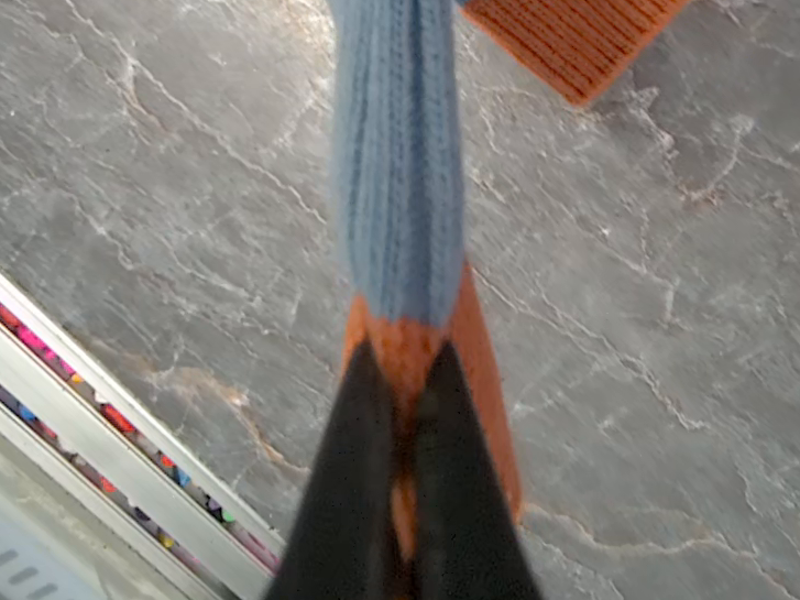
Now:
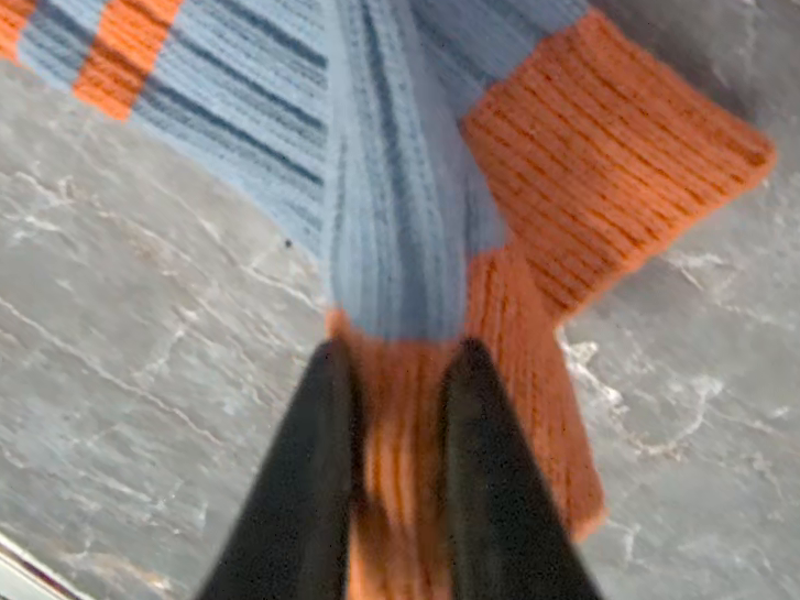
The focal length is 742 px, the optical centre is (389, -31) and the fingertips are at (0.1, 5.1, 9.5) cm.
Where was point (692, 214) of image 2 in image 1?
out of view
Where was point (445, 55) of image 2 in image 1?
out of view
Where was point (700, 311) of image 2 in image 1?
[739, 49]
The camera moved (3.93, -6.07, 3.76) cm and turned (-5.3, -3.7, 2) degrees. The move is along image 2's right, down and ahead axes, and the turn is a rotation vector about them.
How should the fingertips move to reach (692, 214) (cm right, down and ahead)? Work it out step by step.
In image 1: out of view, so can't triangulate
Estimated depth ~ 11.8 cm
Right of the camera ~ 4.8 cm
Down from the camera ~ 3.6 cm
Offset = (right, down, depth) - fingertips = (4.8, 3.6, 11.8) - (0.1, 5.1, 9.5) = (4.7, -1.5, 2.3) cm
Between the fingers? no
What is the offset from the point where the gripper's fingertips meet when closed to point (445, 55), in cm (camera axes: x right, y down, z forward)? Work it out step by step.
In image 1: out of view, so can't triangulate
Estimated depth ~ 11.4 cm
Right of the camera = (x - centre x) * depth / focal length = (445 - 389) * 11.4 / 742 = 0.9 cm
Down from the camera = (y - centre y) * depth / focal length = (55 - (-31)) * 11.4 / 742 = 1.3 cm
Offset = (right, down, depth) - fingertips = (0.9, 1.3, 11.4) - (0.1, 5.1, 9.5) = (0.8, -3.8, 1.9) cm
Between the fingers? no
